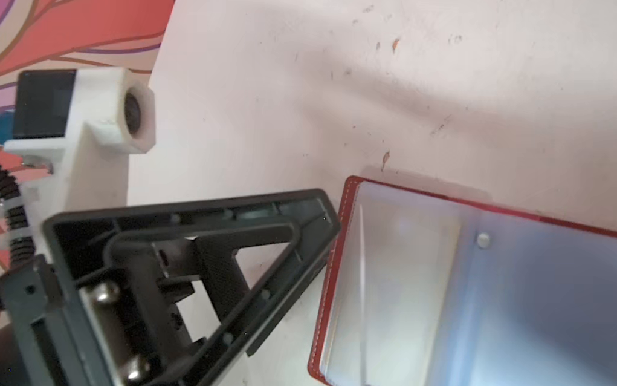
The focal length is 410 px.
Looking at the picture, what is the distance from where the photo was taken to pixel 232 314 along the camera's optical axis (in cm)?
12.4

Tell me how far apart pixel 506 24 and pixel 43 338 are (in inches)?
8.38

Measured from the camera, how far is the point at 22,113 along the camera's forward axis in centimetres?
18.9

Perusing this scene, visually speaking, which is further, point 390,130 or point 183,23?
point 183,23

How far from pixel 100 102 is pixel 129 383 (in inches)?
4.68

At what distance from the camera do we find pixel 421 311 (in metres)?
0.181

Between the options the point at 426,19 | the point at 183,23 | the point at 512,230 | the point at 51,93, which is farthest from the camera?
the point at 183,23

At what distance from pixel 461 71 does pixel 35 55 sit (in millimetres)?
422

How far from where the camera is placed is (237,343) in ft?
0.402

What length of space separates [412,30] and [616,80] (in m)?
0.107

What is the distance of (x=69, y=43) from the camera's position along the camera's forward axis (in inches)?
17.49

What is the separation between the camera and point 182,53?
406 millimetres

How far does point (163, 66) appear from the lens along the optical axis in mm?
429

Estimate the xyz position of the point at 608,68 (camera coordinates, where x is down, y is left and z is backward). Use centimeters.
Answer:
(-4.7, -12.1, -14.8)

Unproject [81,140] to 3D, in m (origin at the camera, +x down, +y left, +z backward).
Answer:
(-0.021, 0.094, -0.184)

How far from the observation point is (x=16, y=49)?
1.389 ft

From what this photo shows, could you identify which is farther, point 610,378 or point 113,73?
point 113,73

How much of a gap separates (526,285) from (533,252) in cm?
1.2

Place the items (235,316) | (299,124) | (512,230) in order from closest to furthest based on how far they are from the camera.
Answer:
(235,316) → (512,230) → (299,124)

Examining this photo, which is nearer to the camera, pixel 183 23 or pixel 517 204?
pixel 517 204

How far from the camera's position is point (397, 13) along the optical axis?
229 millimetres

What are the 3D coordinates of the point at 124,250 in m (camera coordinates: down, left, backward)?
(0.015, 0.053, -0.128)
